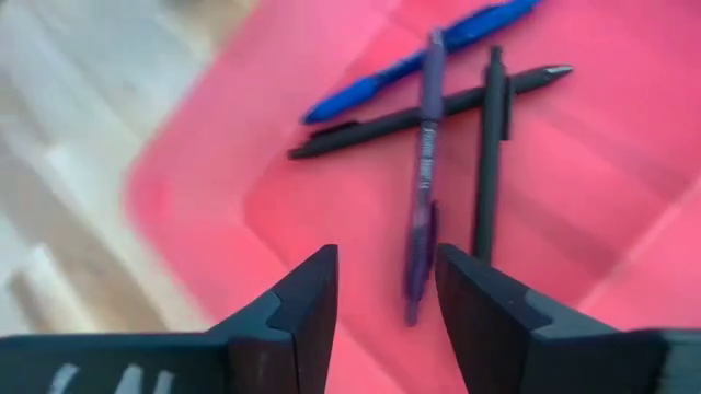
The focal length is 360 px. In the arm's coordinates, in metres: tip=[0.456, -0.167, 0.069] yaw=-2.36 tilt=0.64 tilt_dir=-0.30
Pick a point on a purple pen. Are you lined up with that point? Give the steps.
Purple pen: pixel (422, 233)
Going straight down, the gripper lands at: (421, 261)
Error right in the image ≈ 0.001 m
Error up in the image ≈ 0.013 m
Image right, in the arm's axes = (cos(yaw), sin(yaw)) = (cos(-2.36), sin(-2.36)) = (-0.710, -0.704)
Image up, in the arm's axes = (-sin(yaw), cos(yaw)) = (0.704, -0.710)
Move = error right * image right + error up * image up = 0.001 * (-0.710, -0.704) + 0.013 * (0.704, -0.710) = (0.008, -0.010) m
New position = tip + move = (0.456, -0.167) + (0.008, -0.010) = (0.464, -0.177) m
Distance to move = sqrt(0.008^2 + (-0.010)^2) = 0.013 m
Lined up (within 0.02 m)? 0.013 < 0.02, so yes
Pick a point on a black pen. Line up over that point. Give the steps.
Black pen: pixel (352, 132)
Going straight down, the gripper lands at: (421, 261)
Error right in the image ≈ -0.034 m
Error up in the image ≈ 0.066 m
Image right, in the arm's axes = (cos(yaw), sin(yaw)) = (cos(-2.36), sin(-2.36)) = (-0.710, -0.704)
Image up, in the arm's axes = (-sin(yaw), cos(yaw)) = (0.704, -0.710)
Move = error right * image right + error up * image up = -0.034 * (-0.710, -0.704) + 0.066 * (0.704, -0.710) = (0.071, -0.023) m
New position = tip + move = (0.456, -0.167) + (0.071, -0.023) = (0.527, -0.190) m
Distance to move = sqrt(0.071^2 + (-0.023)^2) = 0.075 m
Already lined up (within 0.02 m)? 0.075 >= 0.02, so no
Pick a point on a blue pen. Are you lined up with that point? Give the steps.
Blue pen: pixel (480, 22)
Going straight down, the gripper lands at: (421, 261)
Error right in the image ≈ 0.032 m
Error up in the image ≈ 0.113 m
Image right, in the arm's axes = (cos(yaw), sin(yaw)) = (cos(-2.36), sin(-2.36)) = (-0.710, -0.704)
Image up, in the arm's axes = (-sin(yaw), cos(yaw)) = (0.704, -0.710)
Move = error right * image right + error up * image up = 0.032 * (-0.710, -0.704) + 0.113 * (0.704, -0.710) = (0.057, -0.103) m
New position = tip + move = (0.456, -0.167) + (0.057, -0.103) = (0.513, -0.270) m
Distance to move = sqrt(0.057^2 + (-0.103)^2) = 0.118 m
Lined up (within 0.02 m)? 0.118 >= 0.02, so no
